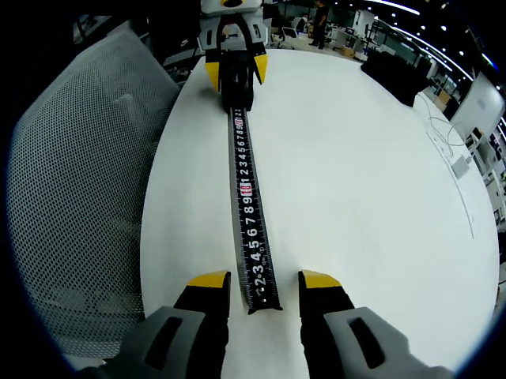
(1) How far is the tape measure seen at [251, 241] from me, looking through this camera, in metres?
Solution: 0.135 m.
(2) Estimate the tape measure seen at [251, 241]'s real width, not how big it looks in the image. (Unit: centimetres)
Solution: 2.6 cm.
